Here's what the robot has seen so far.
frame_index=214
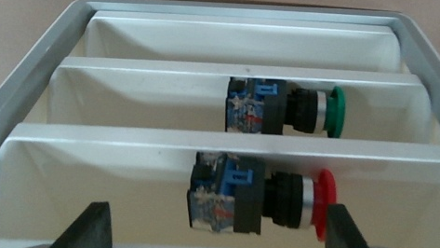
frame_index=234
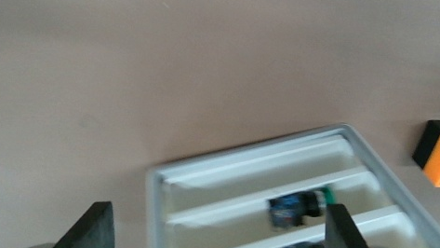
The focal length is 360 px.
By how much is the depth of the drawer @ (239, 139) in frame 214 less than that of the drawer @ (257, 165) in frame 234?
0.290 m.
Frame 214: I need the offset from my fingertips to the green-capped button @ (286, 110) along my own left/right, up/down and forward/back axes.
0.039 m right / 0.040 m up / 0.076 m forward.
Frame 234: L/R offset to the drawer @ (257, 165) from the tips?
0.031 m right.
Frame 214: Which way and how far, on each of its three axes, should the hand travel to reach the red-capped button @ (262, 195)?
0.021 m right / 0.004 m up / 0.024 m forward.
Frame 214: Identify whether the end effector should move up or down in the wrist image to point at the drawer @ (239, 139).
Up.
